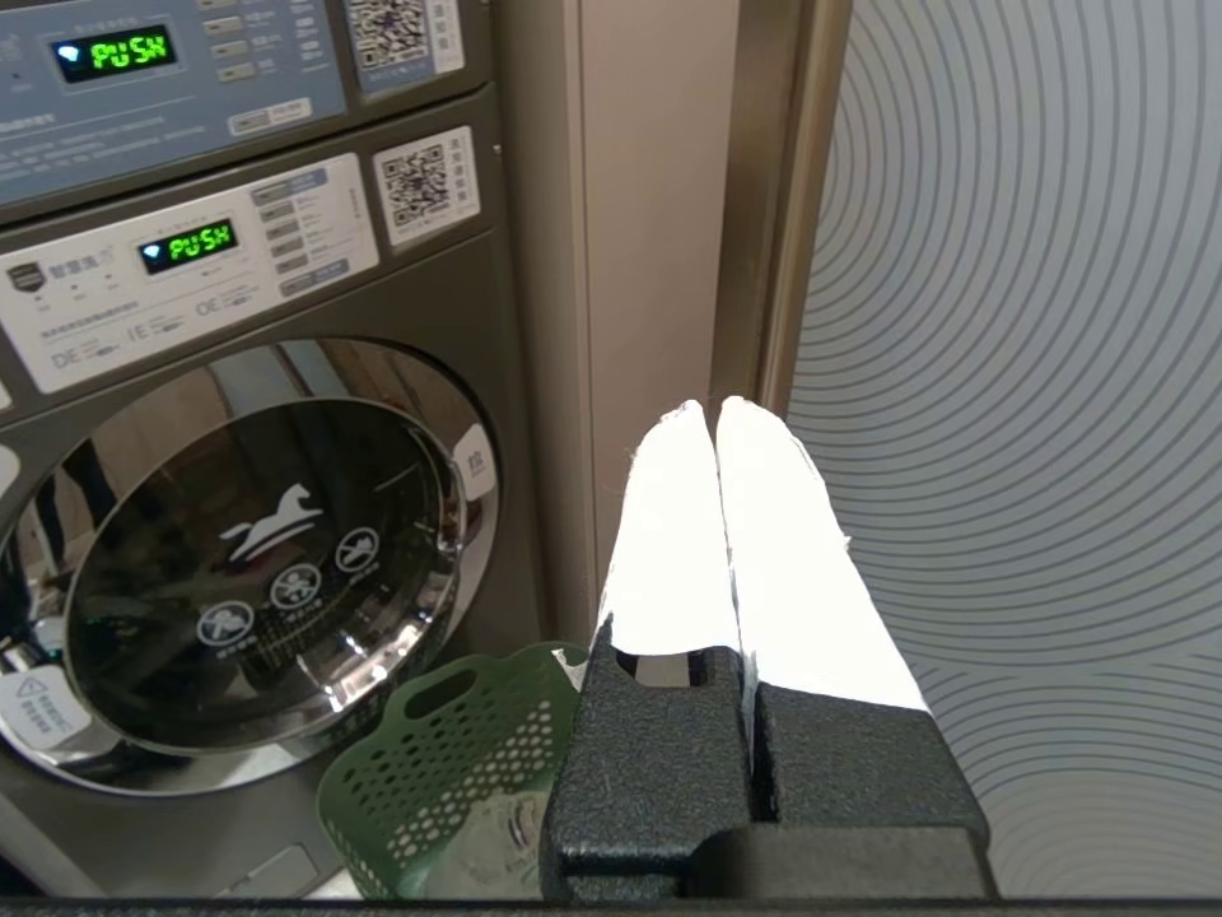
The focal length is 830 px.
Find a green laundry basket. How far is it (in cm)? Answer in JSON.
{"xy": [463, 746], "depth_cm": 110.0}
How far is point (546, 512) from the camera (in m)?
1.136
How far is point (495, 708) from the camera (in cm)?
110.3
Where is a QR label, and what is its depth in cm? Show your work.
Position in the image: (429, 167)
Edges: (416, 142), (443, 227)
Apparent size = √((443 - 416)² + (227 - 142)²) = 89 px
True size ≈ 7.8 cm
Depth = focal length · true size / apparent size = 830 · 7.8 / 89 = 72.7 cm
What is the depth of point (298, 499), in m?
0.820
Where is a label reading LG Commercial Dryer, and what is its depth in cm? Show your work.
Position in the image: (112, 294)
Edges: (5, 330), (368, 223)
Apparent size = √((368 - 5)² + (330 - 223)²) = 378 px
True size ≈ 27.3 cm
Depth = focal length · true size / apparent size = 830 · 27.3 / 378 = 59.9 cm
